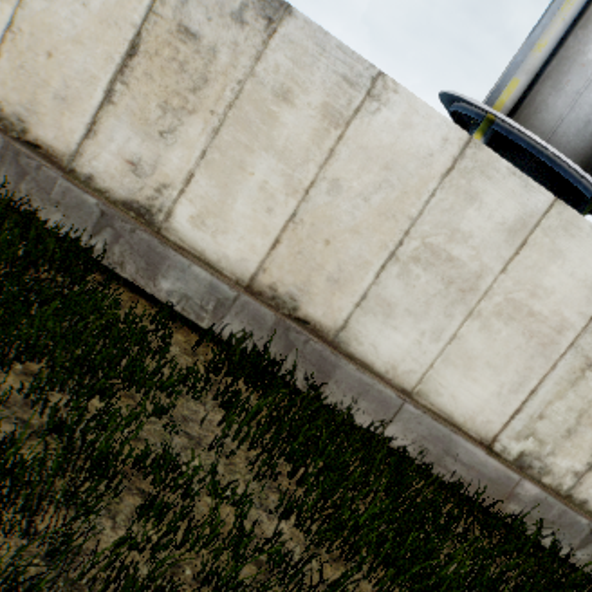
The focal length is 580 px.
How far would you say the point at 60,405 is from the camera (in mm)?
4887

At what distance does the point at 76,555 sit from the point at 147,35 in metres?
5.43

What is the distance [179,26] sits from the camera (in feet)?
21.8

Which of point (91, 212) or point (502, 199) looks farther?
point (91, 212)

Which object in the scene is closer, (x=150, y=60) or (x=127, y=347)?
(x=127, y=347)

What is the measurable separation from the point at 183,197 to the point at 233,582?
14.8 feet

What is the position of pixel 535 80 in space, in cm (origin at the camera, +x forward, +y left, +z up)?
(1200, -514, 461)

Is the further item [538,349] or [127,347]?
[538,349]

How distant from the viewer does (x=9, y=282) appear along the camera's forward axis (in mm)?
5755

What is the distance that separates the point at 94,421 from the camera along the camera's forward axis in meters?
4.93

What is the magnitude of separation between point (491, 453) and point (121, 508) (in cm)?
469

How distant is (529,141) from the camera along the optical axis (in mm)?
11395

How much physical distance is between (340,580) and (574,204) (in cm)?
1028

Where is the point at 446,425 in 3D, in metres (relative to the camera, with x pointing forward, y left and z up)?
(7.05, -1.92, -1.64)

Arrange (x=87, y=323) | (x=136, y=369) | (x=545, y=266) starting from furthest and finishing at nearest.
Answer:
1. (x=545, y=266)
2. (x=87, y=323)
3. (x=136, y=369)

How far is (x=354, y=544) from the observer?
16.1 ft

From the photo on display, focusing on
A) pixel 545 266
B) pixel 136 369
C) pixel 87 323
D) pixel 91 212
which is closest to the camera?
pixel 136 369

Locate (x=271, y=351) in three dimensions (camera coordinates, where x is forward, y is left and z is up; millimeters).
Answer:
(6889, 257, -660)

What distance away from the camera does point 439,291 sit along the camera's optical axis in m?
6.75

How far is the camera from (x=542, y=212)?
6.37 metres

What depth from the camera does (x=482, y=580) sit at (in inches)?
200

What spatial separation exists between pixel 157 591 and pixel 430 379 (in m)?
4.27

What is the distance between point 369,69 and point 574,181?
710 centimetres
